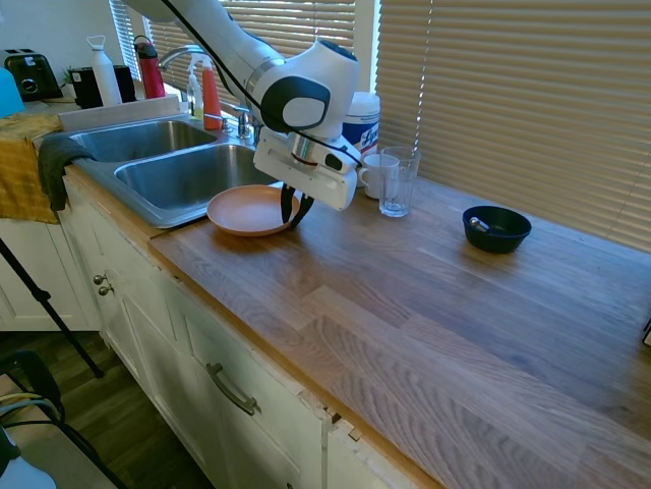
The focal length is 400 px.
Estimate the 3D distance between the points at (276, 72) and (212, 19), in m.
0.11
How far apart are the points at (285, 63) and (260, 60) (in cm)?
3.8
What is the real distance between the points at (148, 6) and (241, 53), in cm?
20.4
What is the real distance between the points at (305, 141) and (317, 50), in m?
0.14
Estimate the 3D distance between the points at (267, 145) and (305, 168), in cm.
8.3
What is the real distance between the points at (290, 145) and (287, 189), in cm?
10.3
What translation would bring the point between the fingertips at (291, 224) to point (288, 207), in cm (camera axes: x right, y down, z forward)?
-0.3, -3.2, -3.3
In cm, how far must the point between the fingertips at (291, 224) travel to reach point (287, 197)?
6.7
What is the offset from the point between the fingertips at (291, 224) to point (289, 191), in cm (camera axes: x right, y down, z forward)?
0.1, -6.1, -5.3
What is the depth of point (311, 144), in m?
0.65
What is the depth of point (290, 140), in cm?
67.6
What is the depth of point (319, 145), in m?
0.65
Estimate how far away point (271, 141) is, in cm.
71.3
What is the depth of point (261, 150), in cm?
73.2
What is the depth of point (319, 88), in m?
0.57
